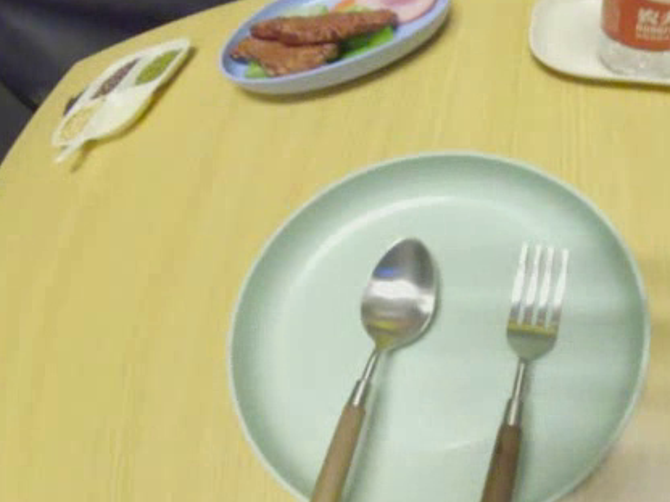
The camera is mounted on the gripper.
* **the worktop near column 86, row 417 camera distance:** 32.6 centimetres
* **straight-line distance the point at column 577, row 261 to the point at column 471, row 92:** 17.7 centimetres
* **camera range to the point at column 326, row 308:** 27.9 centimetres
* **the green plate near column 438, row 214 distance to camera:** 28.2 centimetres
